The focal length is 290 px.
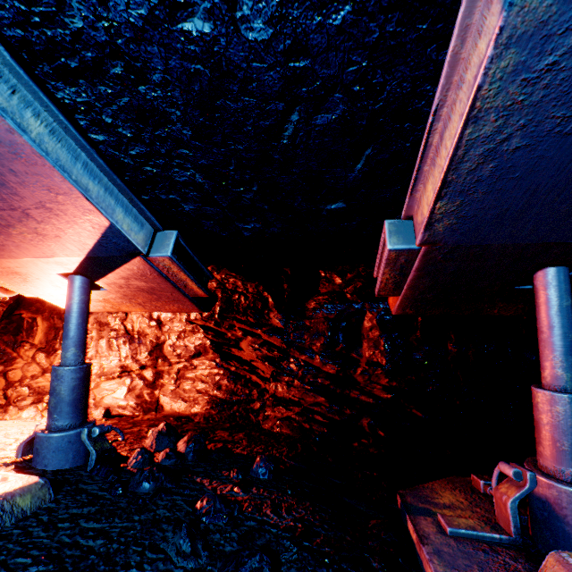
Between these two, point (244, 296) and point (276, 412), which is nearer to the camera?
point (276, 412)

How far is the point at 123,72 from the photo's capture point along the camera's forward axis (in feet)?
3.97

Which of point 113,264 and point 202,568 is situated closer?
point 202,568

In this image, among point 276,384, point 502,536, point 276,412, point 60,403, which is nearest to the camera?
point 502,536

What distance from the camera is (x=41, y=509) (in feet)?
5.18

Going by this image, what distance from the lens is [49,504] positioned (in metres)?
1.63

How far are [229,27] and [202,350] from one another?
162 inches

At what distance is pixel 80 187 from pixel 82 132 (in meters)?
0.28

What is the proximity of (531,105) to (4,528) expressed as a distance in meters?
2.84

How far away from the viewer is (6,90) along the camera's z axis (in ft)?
3.63

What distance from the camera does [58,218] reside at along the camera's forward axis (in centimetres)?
163

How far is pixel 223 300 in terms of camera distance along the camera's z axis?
4.27 metres

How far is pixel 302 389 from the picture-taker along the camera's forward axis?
3.89 metres

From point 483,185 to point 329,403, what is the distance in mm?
3163

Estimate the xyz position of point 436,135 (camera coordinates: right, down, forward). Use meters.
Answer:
(0.64, -0.64, 1.21)

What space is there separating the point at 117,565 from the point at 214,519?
490mm

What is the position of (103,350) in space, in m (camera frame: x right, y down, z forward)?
(-2.96, 1.05, 4.62)

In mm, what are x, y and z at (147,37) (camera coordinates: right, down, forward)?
(-529, -954, 1097)

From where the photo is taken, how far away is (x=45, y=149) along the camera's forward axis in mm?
1249

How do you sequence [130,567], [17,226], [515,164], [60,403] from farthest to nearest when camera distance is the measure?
[60,403], [17,226], [130,567], [515,164]

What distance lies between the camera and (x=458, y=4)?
94cm

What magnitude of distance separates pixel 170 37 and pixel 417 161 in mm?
1154
